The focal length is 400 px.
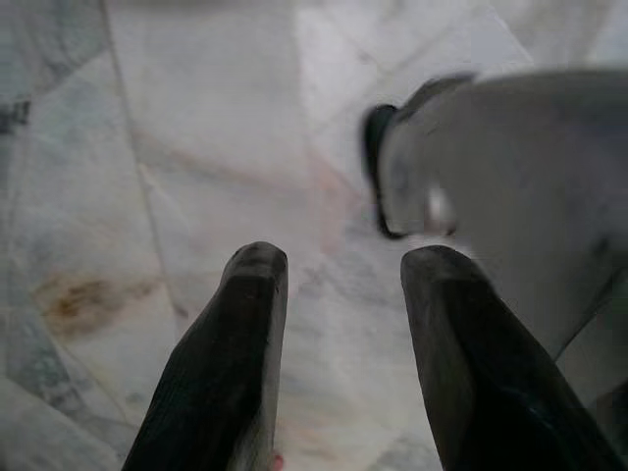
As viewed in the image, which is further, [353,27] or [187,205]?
[187,205]

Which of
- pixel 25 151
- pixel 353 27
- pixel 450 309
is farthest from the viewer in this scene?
pixel 25 151

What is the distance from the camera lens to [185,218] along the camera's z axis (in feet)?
2.110

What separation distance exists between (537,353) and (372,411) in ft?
2.454

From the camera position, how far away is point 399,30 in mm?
538

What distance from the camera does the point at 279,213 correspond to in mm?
628

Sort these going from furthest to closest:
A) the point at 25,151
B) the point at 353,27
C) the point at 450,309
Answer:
1. the point at 25,151
2. the point at 353,27
3. the point at 450,309

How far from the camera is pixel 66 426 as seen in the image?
2.757 ft

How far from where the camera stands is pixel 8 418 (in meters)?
0.848

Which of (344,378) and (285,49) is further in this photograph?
(344,378)

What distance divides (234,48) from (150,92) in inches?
5.60

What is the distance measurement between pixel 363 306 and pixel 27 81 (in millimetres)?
627

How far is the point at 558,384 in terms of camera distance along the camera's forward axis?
5.9 centimetres

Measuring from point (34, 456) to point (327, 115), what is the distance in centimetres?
97.2

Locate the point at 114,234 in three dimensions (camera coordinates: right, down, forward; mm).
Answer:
(-339, -2, 662)

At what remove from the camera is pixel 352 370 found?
71.0 cm

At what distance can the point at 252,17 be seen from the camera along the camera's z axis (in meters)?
0.544

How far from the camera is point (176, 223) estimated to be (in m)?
0.647

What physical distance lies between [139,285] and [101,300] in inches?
3.32

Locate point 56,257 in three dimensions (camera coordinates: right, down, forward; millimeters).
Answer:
(-452, 39, 684)

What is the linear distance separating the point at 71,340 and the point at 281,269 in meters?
0.826

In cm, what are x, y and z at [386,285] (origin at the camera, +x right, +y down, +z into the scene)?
(11.2, 8.2, 65.2)

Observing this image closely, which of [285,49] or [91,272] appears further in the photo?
[91,272]
